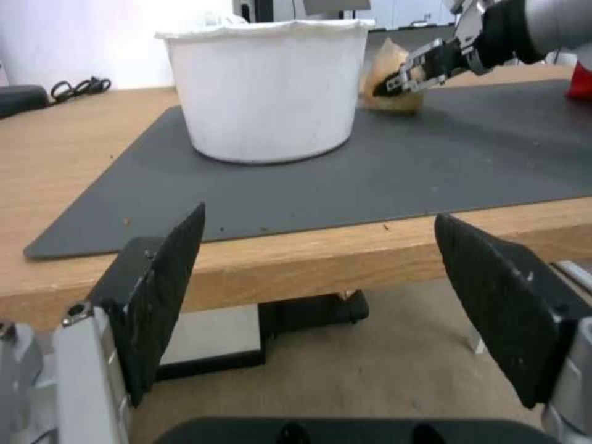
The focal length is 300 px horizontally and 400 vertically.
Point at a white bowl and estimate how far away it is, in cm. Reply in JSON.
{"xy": [268, 90], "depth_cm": 26.3}
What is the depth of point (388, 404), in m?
0.993
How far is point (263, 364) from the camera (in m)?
1.122
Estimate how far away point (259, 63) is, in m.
0.251
